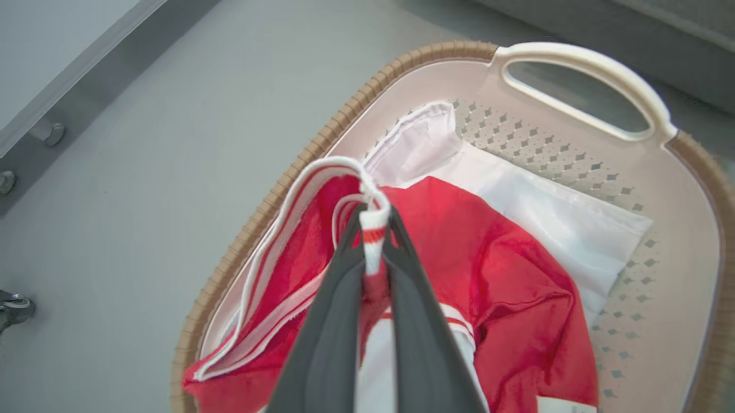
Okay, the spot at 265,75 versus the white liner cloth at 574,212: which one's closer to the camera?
The white liner cloth at 574,212.
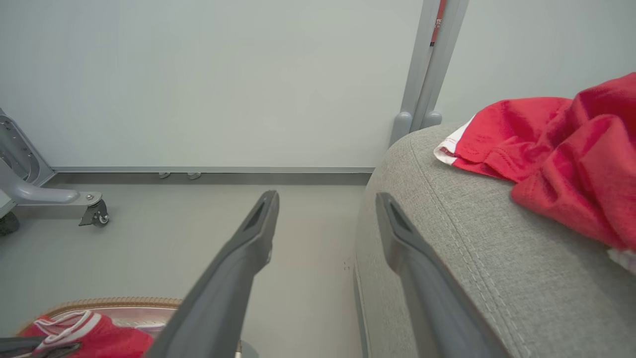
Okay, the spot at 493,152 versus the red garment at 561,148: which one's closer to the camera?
The red garment at 561,148.
